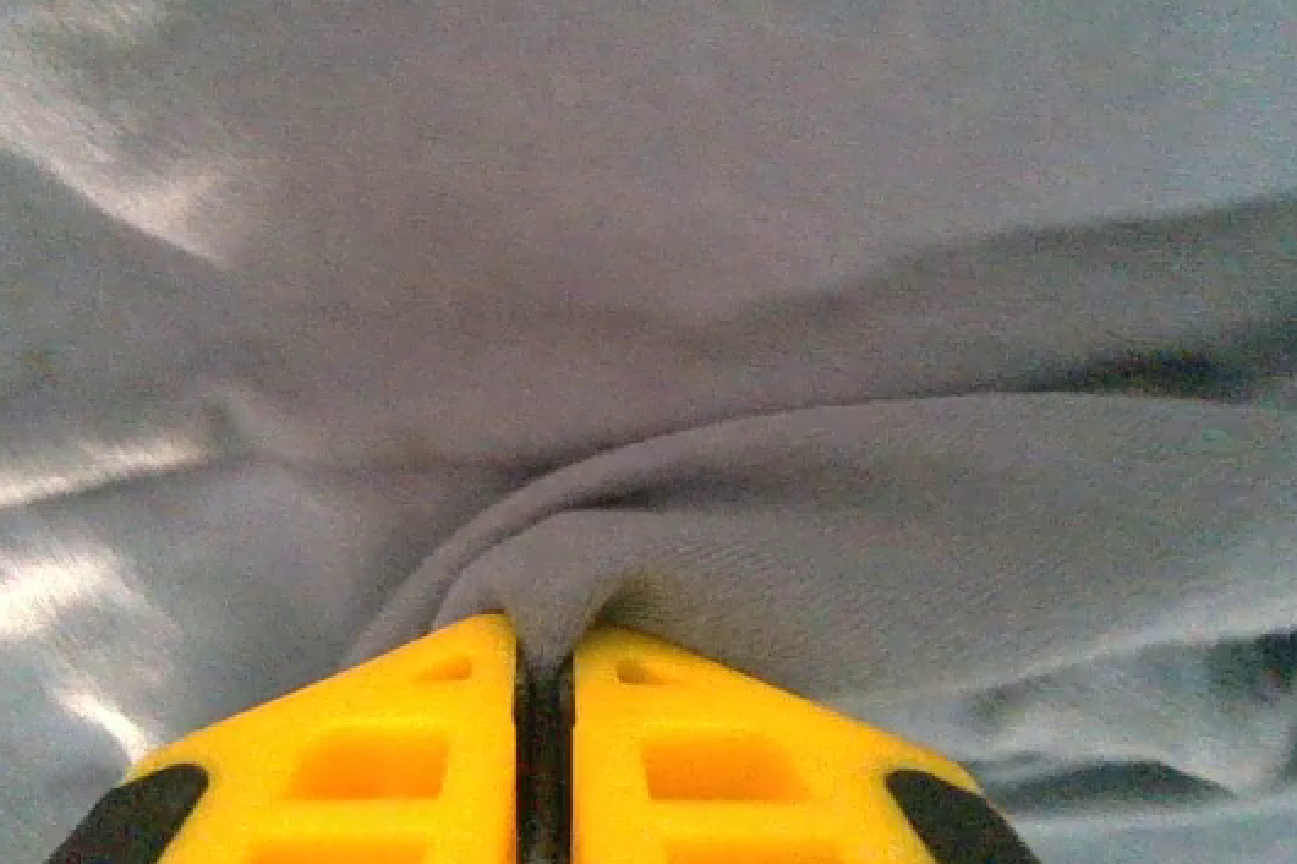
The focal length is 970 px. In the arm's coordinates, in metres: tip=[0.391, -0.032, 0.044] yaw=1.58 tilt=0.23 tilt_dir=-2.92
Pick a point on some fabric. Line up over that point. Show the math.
Fabric: pixel (752, 91)
Going straight down, the gripper lands at: (559, 536)
Gap right in the image ≈ 0.022 m
Gap up in the image ≈ 0.055 m
Image right, in the arm's axes = (cos(yaw), sin(yaw)) = (cos(1.58), sin(1.58)) = (-0.009, 1.000)
Image up, in the arm's axes = (-sin(yaw), cos(yaw)) = (-1.000, -0.009)
Move = gap right · image right + gap up · image up = 0.022 · (-0.009, 1.000) + 0.055 · (-1.000, -0.009) = (-0.055, 0.022) m
Goal = tip + move = (0.391, -0.032) + (-0.055, 0.022) = (0.336, -0.010) m
Length of the move = √((-0.055)² + 0.022²) = 0.059 m
Lined up to begin with (within 0.02 m)? 0.059 ≥ 0.02, so no
